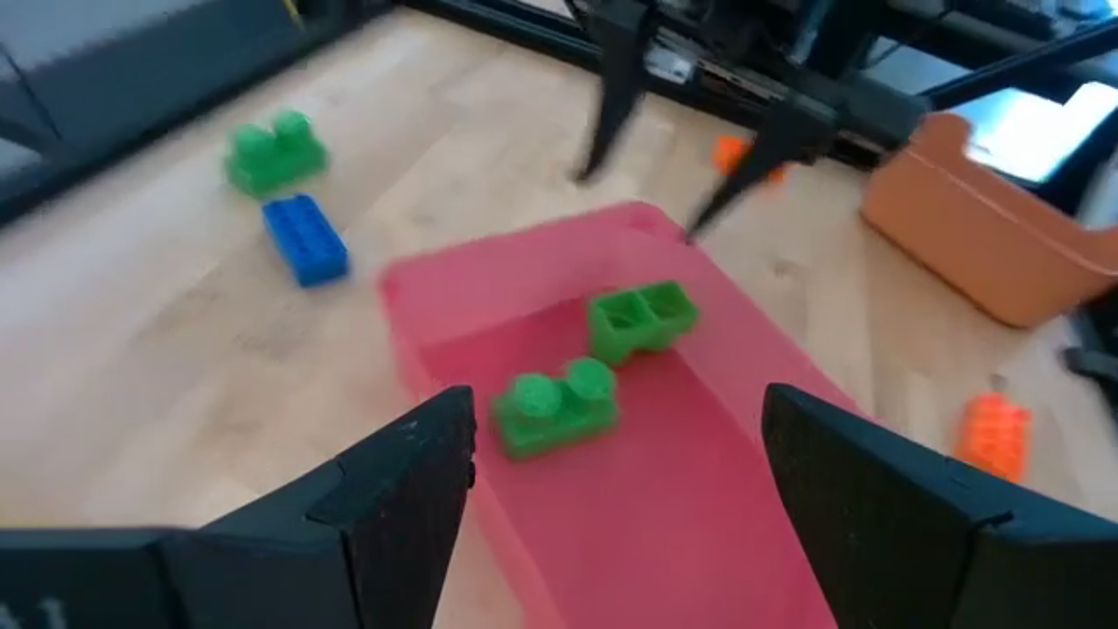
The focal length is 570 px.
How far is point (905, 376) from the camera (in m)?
0.400
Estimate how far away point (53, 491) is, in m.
0.245
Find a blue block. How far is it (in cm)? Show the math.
Location: (308, 243)
Opposite edges: (282, 253), (329, 225)
Apparent span = √((329 − 282)² + (253 − 225)²) = 55 px
Actual span ≈ 3.3 cm
Depth = focal length × actual span ÷ apparent span = 570 × 3.3 ÷ 55 = 34.2 cm
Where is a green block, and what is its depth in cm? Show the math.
Location: (552, 411)
Opposite edges: (497, 425), (616, 386)
Apparent span = √((616 − 497)² + (425 − 386)²) = 125 px
Actual span ≈ 6.5 cm
Depth = focal length × actual span ÷ apparent span = 570 × 6.5 ÷ 125 = 29.6 cm
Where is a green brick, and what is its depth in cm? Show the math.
Location: (638, 317)
Opposite edges: (592, 335), (697, 309)
Apparent span = √((697 − 592)² + (335 − 309)²) = 108 px
Actual span ≈ 6.7 cm
Depth = focal length × actual span ÷ apparent span = 570 × 6.7 ÷ 108 = 35.4 cm
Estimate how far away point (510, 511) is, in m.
0.280
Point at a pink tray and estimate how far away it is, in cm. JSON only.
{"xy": [641, 535], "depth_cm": 28.4}
